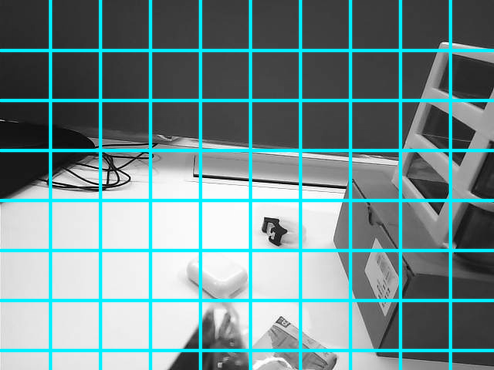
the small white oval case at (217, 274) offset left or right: left by 0.03 meters
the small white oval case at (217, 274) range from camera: 0.33 meters
